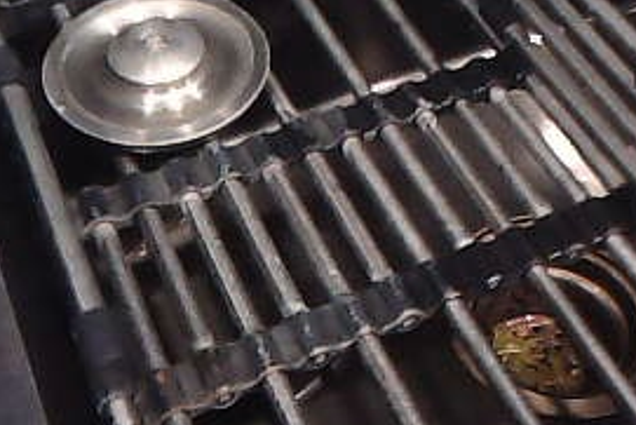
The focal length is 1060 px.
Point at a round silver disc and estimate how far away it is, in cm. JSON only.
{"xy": [158, 66], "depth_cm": 40.1}
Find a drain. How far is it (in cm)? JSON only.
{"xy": [540, 355], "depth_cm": 53.8}
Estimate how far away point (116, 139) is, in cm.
38.4
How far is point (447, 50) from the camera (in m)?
0.47
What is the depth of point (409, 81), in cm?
42.1
